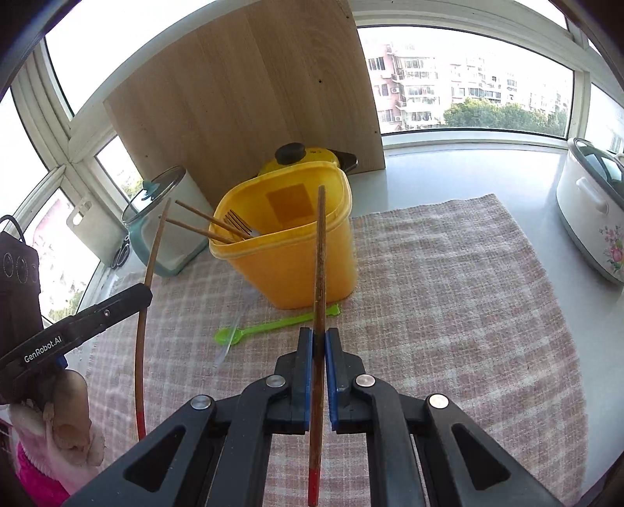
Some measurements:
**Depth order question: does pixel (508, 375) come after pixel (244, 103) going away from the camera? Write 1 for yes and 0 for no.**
0

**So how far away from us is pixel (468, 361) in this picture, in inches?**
8.4 inches

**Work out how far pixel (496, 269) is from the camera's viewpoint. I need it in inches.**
10.3 inches

